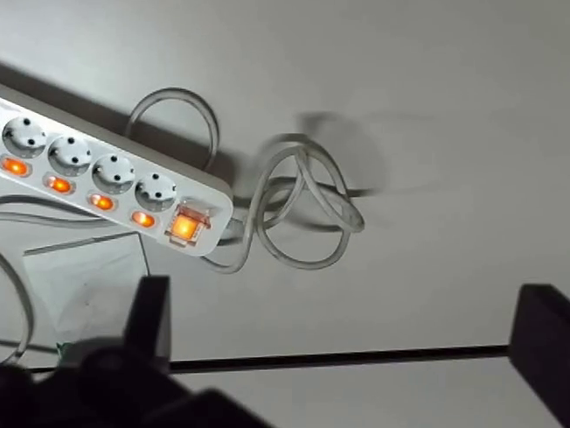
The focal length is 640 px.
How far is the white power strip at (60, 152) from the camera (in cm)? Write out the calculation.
Physical size ≈ 7.8 cm
Opposite edges: (43, 194), (76, 117)
Size in the image = √((76 − 43)² + (194 − 117)²) = 84 px
Distance = focal length × physical size / size in the image = 640 × 7.8 / 84 = 59.4 cm
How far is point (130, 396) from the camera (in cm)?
10.5
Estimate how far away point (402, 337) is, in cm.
77.1
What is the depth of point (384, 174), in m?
0.663
